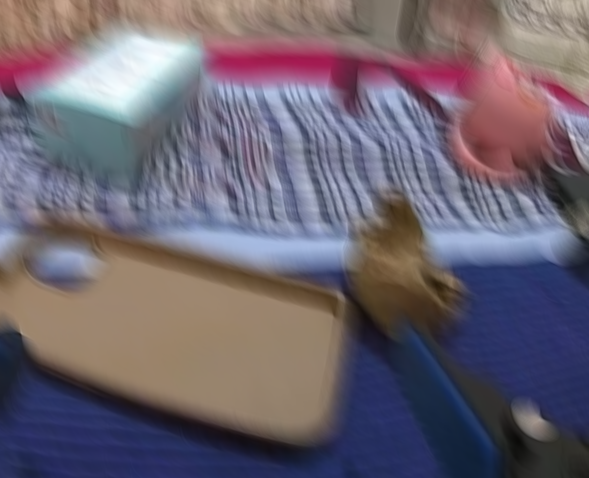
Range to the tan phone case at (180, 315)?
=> about 0.175 m
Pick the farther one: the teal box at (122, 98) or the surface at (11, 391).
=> the teal box at (122, 98)
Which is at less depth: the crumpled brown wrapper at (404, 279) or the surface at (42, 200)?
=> the crumpled brown wrapper at (404, 279)
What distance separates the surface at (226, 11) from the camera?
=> about 2.337 m
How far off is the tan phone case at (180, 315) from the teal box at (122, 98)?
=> about 0.125 m
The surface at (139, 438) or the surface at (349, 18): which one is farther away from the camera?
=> the surface at (349, 18)
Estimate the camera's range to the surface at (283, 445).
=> about 0.139 m
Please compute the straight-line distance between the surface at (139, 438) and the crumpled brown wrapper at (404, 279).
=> about 0.110 m
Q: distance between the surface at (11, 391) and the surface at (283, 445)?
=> about 0.088 m
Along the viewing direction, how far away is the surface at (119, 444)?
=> about 0.130 m
